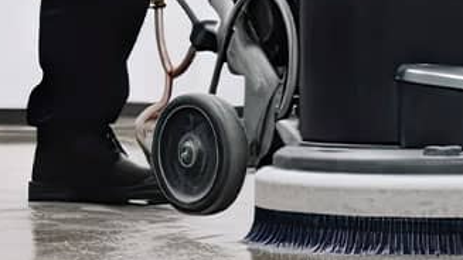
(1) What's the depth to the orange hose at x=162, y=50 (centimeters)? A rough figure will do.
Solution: Looks like 364 cm.
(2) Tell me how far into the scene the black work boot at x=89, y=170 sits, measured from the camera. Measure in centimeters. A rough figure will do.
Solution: Roughly 344 cm.
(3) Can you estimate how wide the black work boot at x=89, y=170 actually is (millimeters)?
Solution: 109 mm wide.
